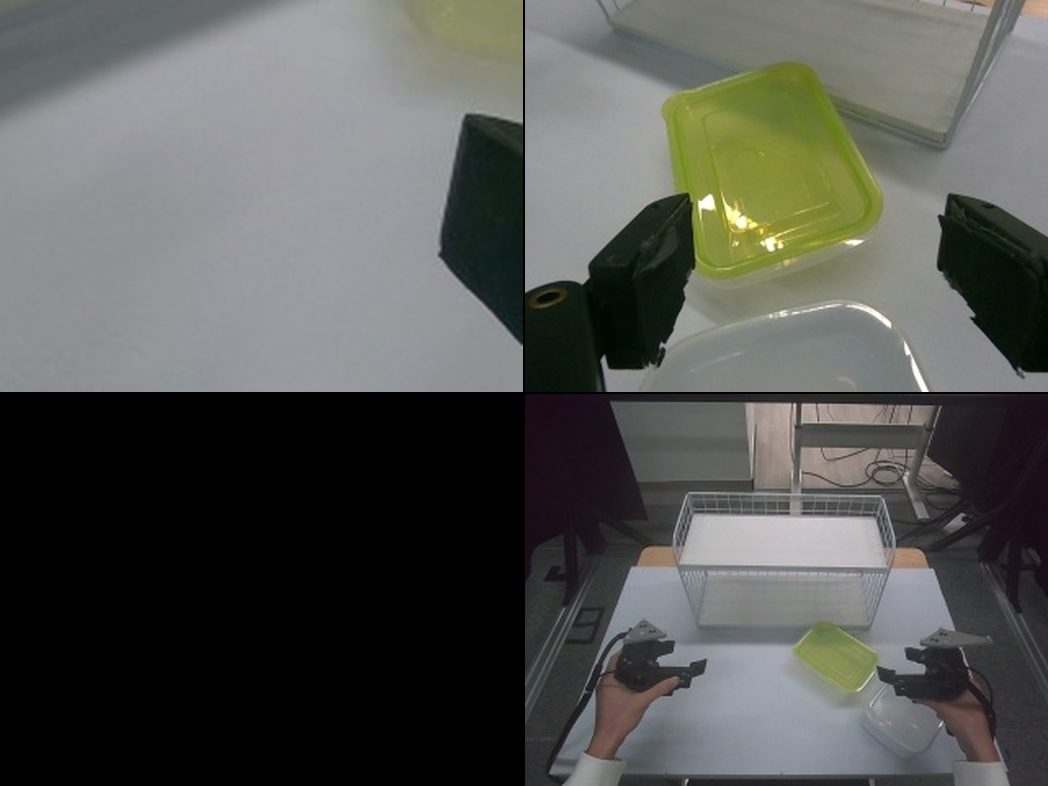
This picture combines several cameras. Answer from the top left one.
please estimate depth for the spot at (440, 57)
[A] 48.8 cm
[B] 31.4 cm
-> [B]
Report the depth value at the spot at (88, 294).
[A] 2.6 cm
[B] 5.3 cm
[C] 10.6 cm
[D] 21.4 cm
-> [D]
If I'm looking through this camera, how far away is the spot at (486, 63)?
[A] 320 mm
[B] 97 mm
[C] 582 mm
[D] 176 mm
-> [A]
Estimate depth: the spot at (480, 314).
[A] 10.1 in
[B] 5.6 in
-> [A]
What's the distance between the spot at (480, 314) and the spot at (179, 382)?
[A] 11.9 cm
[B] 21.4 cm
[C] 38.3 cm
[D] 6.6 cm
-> [A]
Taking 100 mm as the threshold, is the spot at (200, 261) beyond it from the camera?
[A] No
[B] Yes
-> [B]
